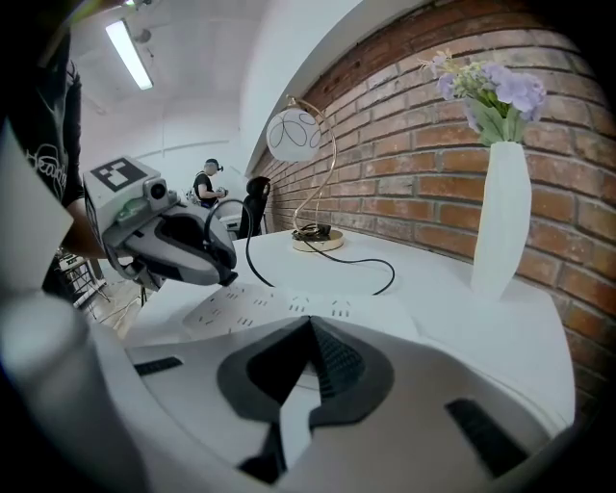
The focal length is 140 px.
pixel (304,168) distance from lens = 76.1 centimetres
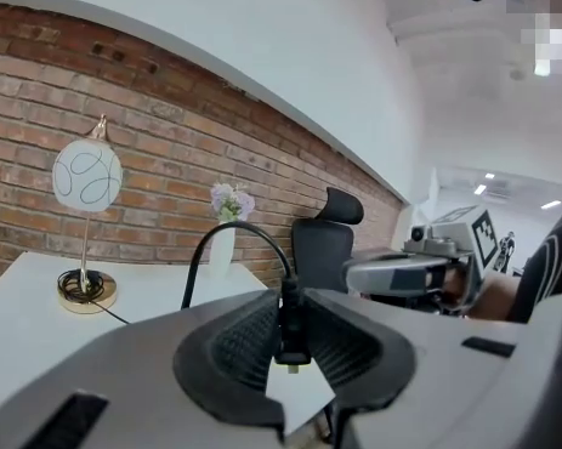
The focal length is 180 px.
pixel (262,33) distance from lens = 42.0 centimetres
